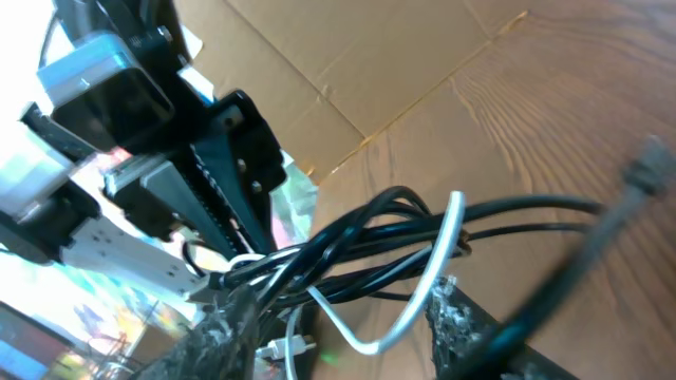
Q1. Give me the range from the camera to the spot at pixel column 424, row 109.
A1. 82.5 cm

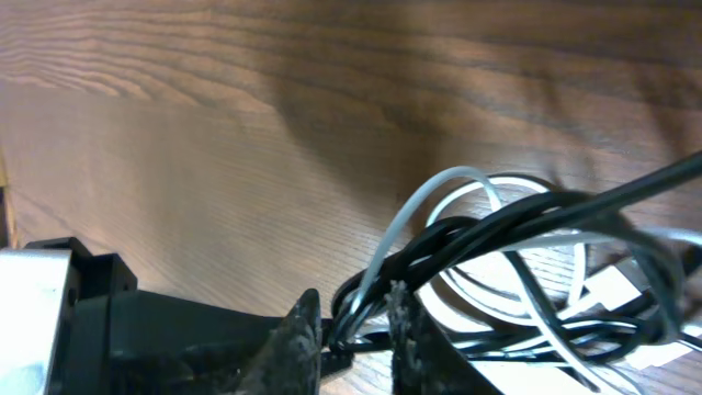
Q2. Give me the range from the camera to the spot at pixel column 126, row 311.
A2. 10.6 cm

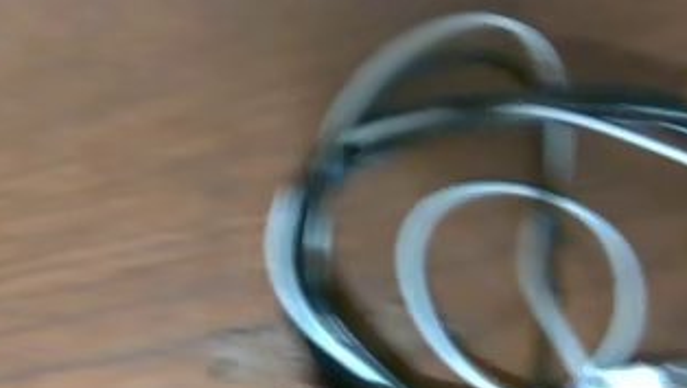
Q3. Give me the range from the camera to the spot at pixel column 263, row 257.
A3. 23.2 cm

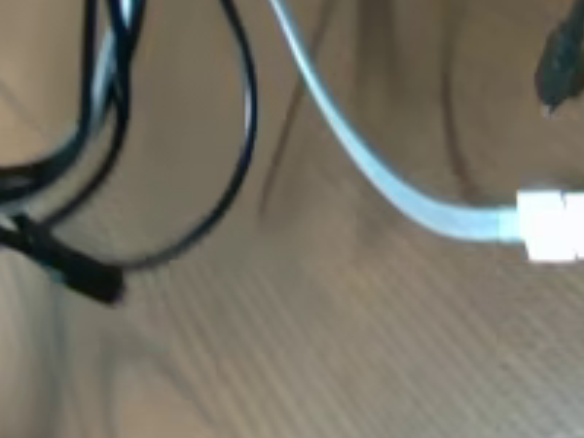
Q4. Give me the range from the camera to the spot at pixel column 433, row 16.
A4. 27.9 cm

